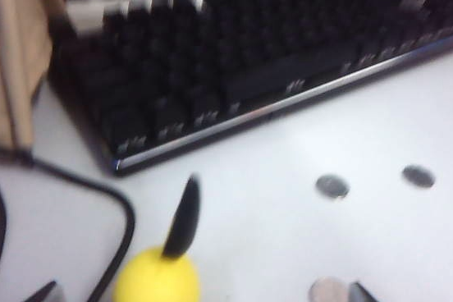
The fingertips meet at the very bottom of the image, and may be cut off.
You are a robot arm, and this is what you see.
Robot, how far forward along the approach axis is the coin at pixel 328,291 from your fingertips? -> Approximately 4.9 cm
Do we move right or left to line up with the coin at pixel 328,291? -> Right
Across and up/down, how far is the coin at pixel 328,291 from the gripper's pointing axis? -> 4.8 cm right; 6.2 cm down
